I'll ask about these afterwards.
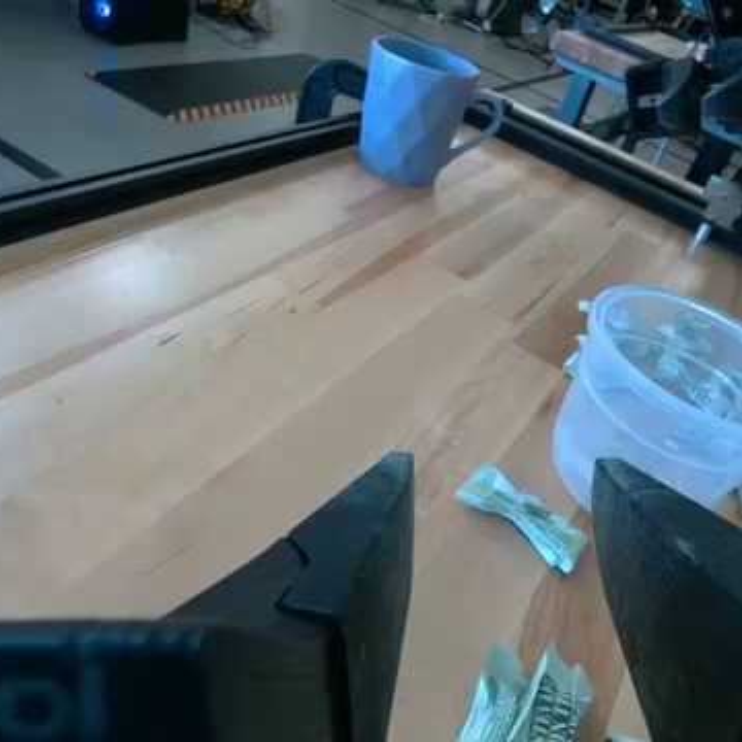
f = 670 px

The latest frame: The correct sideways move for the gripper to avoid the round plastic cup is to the left.
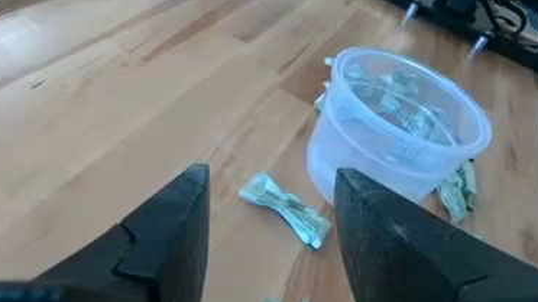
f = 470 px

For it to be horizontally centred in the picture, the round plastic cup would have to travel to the left.
